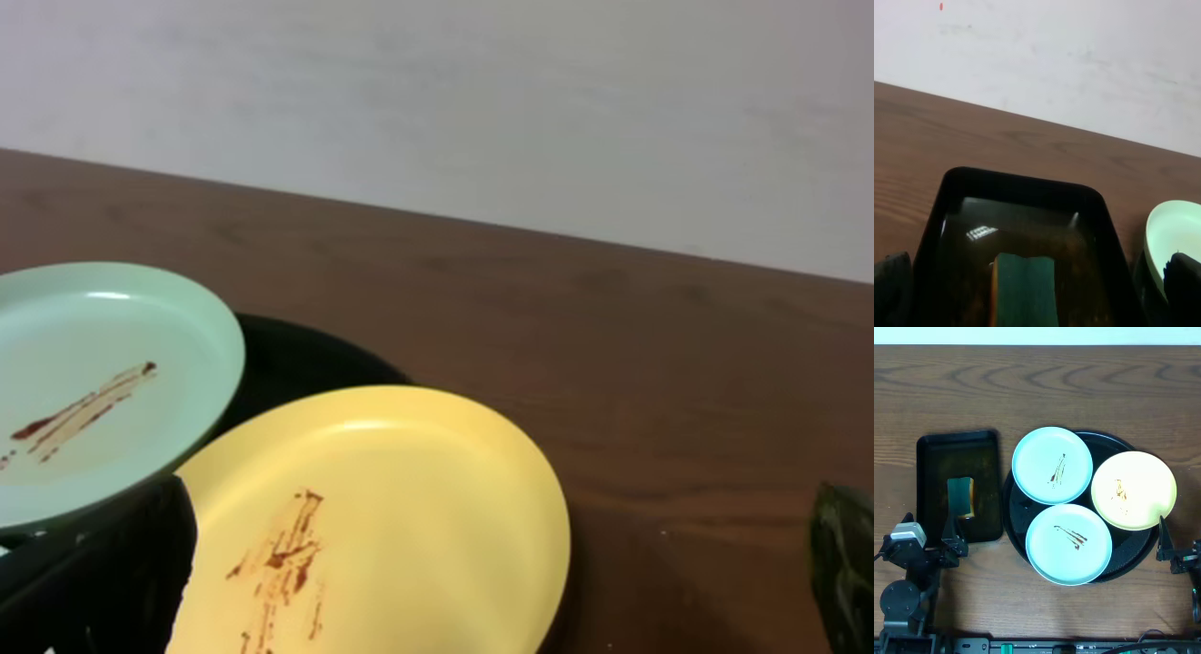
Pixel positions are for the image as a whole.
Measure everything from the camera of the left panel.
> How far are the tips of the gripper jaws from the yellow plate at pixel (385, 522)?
~19.7cm.
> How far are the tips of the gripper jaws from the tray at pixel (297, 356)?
~31.0cm.
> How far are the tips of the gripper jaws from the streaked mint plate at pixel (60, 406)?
~31.9cm.
